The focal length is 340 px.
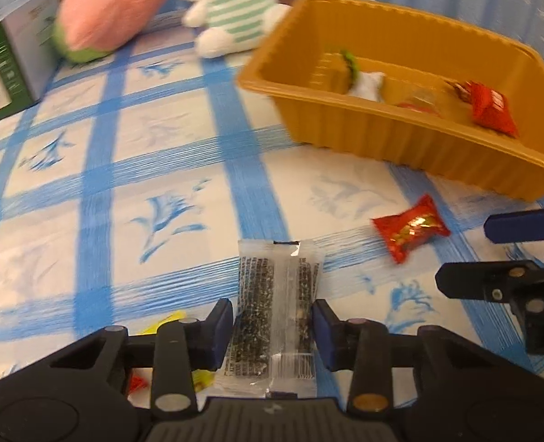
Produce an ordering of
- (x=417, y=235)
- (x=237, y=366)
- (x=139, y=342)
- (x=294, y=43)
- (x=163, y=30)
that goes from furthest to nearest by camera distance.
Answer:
(x=163, y=30), (x=294, y=43), (x=417, y=235), (x=237, y=366), (x=139, y=342)

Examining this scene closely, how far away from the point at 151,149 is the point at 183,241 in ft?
0.321

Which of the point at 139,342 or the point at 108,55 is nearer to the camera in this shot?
the point at 139,342

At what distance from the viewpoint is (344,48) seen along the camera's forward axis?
330mm

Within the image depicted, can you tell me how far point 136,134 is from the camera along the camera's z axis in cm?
27.5

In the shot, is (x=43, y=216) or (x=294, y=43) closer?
(x=43, y=216)

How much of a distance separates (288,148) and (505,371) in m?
0.220

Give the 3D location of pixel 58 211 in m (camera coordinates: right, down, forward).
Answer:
(-0.167, -0.008, 0.228)

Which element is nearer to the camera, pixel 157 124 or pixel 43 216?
pixel 43 216

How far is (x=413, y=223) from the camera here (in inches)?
7.60

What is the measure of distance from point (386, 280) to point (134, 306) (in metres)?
0.150

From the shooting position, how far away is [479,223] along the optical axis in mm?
209

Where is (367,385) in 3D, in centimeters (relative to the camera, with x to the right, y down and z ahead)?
(2.1, 3.6, 6.6)

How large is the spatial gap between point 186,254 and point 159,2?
37.6 centimetres

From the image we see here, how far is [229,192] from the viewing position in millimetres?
232

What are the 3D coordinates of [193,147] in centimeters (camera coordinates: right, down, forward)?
(-6.2, -5.9, 26.0)

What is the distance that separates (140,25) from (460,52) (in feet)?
1.329

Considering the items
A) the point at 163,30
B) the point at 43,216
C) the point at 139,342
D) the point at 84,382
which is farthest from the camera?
the point at 163,30

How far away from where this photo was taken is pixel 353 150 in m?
0.241

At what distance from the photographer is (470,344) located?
0.076 m

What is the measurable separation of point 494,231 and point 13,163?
1.365 ft

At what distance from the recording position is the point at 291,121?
0.752ft

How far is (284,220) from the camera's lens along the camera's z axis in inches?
8.57
